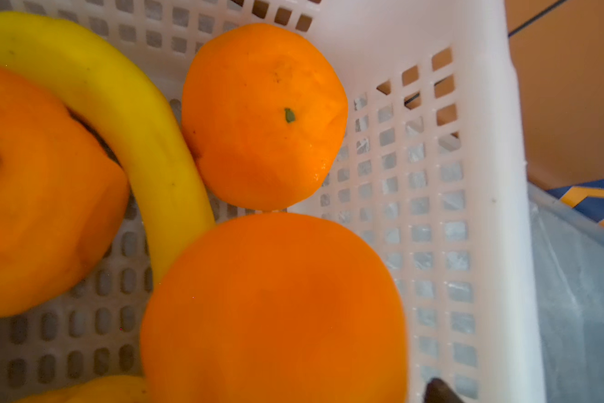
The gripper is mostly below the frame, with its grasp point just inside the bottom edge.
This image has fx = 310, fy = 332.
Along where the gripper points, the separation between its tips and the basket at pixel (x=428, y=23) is 7.4 cm.
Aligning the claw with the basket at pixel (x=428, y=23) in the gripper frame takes 4.7 cm right and 9.8 cm up.
